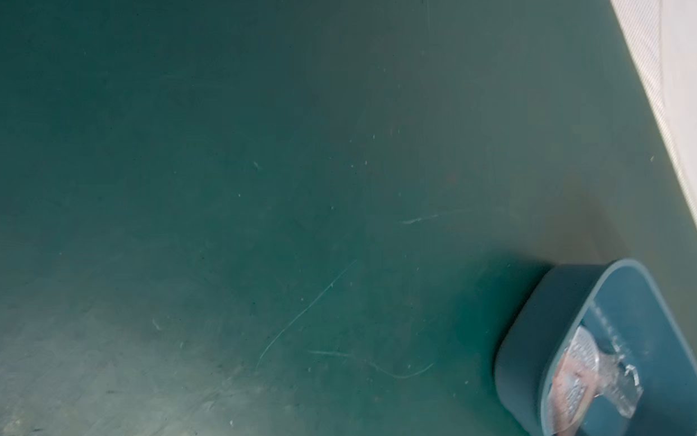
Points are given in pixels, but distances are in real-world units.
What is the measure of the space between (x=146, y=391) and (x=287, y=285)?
9.6 cm

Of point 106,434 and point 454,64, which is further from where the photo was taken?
point 454,64

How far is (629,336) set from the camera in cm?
35.5

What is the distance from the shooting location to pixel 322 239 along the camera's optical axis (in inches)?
10.14

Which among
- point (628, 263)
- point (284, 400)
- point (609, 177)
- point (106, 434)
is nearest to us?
point (106, 434)

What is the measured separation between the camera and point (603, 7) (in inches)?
14.33

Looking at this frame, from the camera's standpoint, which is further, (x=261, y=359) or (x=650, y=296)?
(x=650, y=296)

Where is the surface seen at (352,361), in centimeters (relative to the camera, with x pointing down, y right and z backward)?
(9.7, 0.4, -26.5)

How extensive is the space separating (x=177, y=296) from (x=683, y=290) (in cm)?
56.6

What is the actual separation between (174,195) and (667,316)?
0.405m

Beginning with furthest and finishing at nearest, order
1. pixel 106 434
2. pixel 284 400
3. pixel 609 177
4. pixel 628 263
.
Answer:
pixel 609 177
pixel 628 263
pixel 284 400
pixel 106 434

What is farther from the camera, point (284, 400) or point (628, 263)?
point (628, 263)

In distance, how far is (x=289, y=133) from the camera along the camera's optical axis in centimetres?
25.1

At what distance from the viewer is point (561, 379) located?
0.334 metres

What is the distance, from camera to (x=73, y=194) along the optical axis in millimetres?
208

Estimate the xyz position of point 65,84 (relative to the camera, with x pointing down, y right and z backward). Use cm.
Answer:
(-6.1, -14.1, -20.8)

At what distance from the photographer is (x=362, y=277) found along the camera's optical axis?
0.882 ft

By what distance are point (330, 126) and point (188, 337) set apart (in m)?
0.152

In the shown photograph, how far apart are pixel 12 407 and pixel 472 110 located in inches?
13.29

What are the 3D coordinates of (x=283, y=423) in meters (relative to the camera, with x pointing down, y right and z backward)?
(0.129, -0.043, -0.246)

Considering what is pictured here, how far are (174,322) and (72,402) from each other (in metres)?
0.060

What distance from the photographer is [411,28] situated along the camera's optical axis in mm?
285

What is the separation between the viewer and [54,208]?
205 mm
